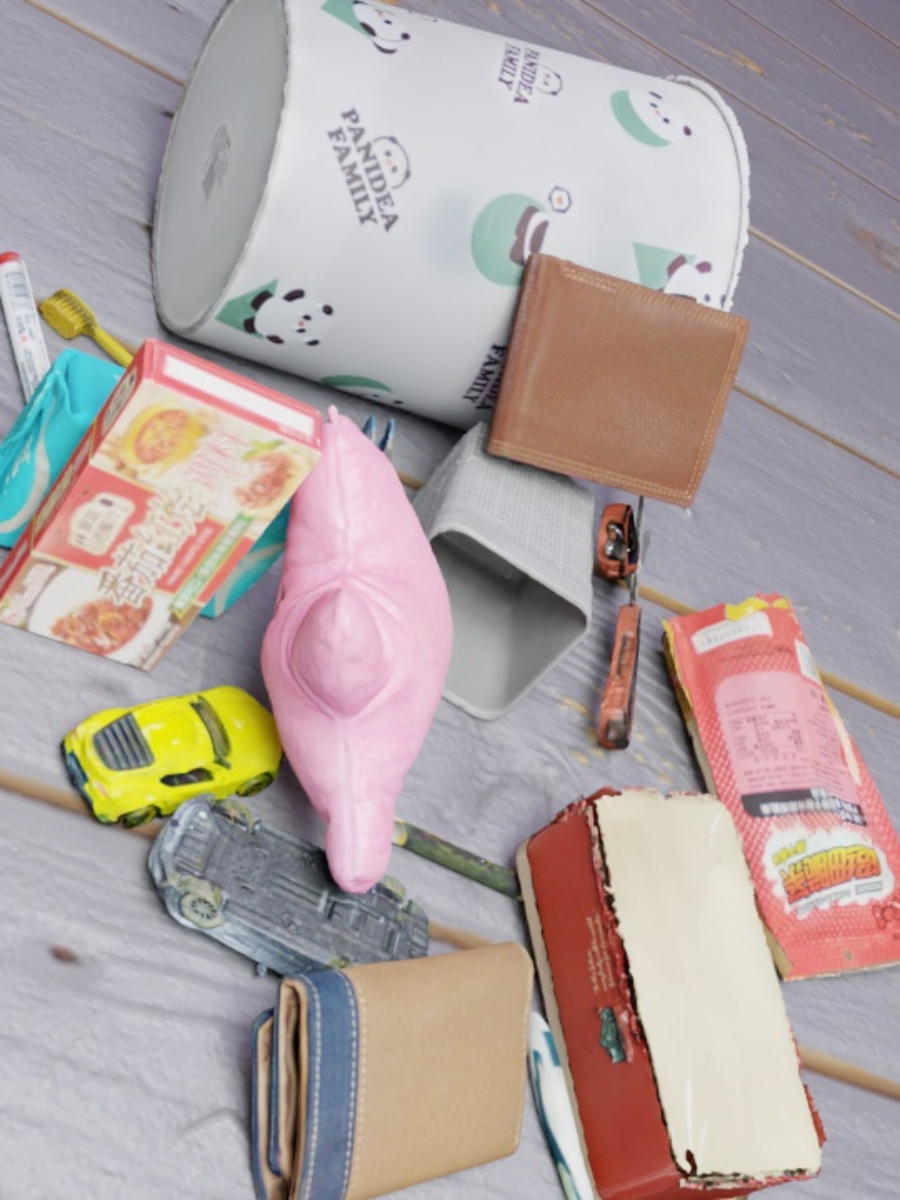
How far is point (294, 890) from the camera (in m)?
0.587
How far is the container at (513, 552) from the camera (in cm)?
77.1
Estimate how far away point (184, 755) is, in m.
0.614
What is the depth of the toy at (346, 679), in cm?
63.1
